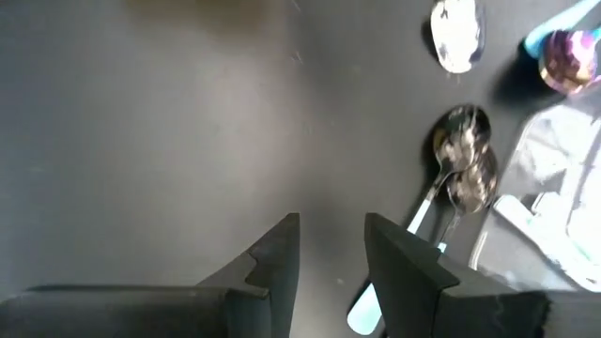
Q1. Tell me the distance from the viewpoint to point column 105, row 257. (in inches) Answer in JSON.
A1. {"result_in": 7.6}

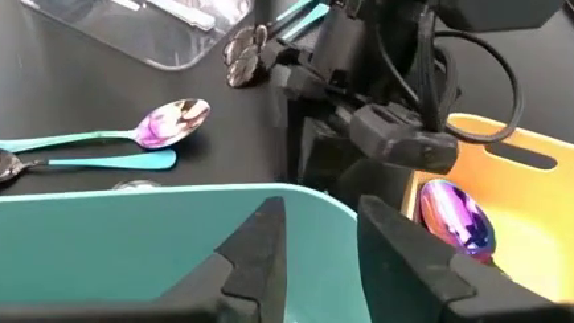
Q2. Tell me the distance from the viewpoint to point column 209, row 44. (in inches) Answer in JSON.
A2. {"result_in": 16.8}

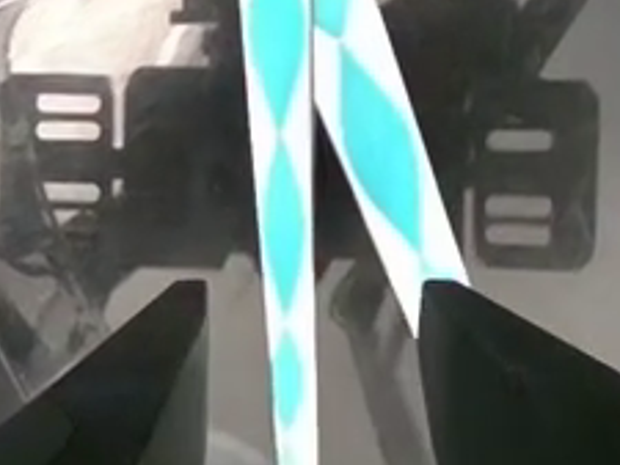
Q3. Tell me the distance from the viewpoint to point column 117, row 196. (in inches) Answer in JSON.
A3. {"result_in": 5.8}

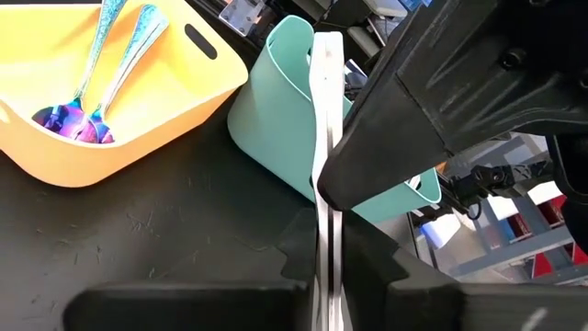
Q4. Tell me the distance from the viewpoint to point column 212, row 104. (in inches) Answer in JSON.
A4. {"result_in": 10.8}

